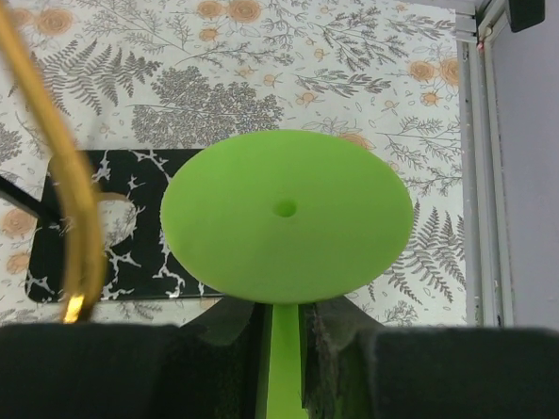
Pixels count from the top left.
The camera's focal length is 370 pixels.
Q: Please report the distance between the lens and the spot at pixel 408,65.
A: Its depth is about 423 millimeters.
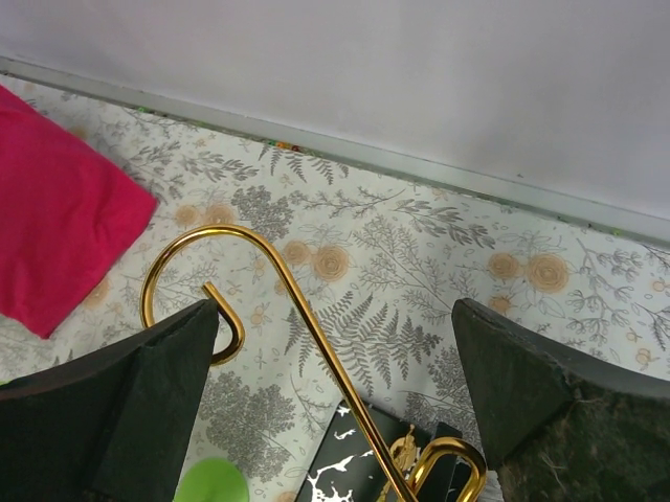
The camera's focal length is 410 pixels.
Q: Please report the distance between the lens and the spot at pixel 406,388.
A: Its depth is about 392 millimeters.
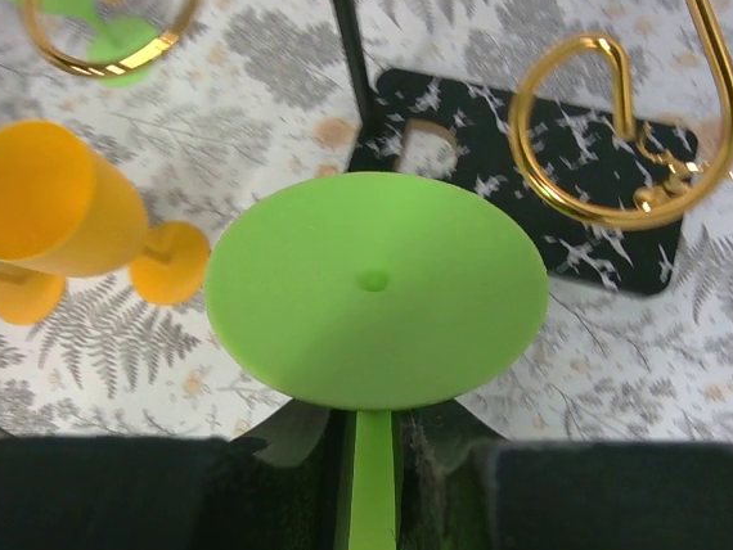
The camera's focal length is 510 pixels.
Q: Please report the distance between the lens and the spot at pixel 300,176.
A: Its depth is about 441 millimeters.
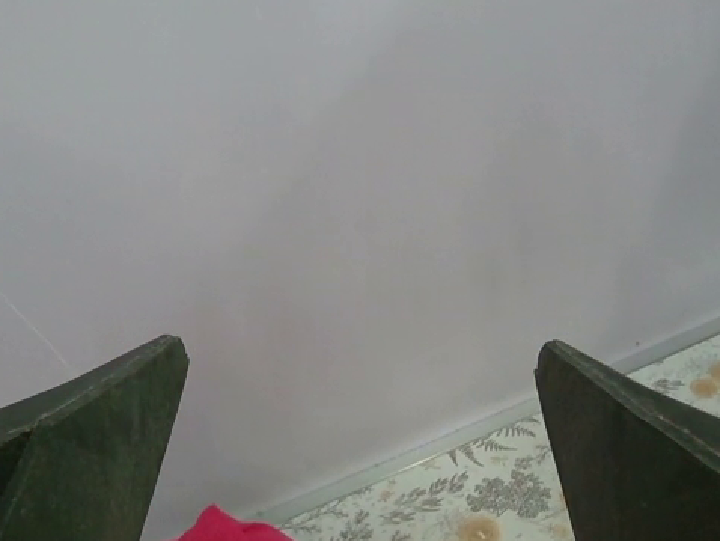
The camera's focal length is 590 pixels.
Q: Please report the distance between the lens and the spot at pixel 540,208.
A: Its depth is about 590 millimeters.
